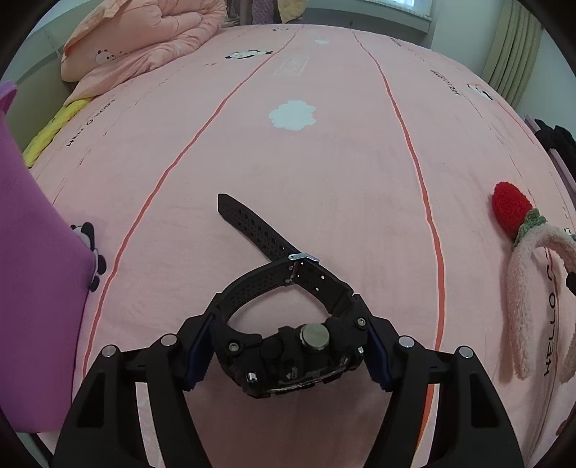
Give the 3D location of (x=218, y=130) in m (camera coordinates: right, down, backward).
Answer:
(-0.082, -0.129, -0.227)

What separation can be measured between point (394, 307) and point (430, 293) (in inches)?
1.26

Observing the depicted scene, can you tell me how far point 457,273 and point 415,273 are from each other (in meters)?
0.043

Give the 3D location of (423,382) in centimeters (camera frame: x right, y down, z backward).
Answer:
(4.2, 4.4, -4.8)

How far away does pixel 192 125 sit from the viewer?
23.9cm

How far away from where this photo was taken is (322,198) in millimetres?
173

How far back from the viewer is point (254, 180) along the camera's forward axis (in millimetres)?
184

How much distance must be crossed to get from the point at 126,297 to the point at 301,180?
17.3cm

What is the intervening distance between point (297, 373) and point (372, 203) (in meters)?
0.143

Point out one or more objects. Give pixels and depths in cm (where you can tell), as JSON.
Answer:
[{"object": "chunky black watch", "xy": [288, 349], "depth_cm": 6.8}, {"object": "folded pink quilt", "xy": [143, 47]}, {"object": "purple container wall", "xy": [32, 273]}]

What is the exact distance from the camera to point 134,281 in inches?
5.48

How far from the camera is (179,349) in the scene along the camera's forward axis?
68 millimetres

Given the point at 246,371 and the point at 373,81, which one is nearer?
the point at 246,371

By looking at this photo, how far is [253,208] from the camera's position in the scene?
0.169 metres

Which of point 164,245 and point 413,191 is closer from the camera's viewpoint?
point 164,245

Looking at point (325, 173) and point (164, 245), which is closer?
point (164, 245)

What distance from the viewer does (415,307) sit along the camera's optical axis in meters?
0.127

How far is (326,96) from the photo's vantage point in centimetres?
26.5
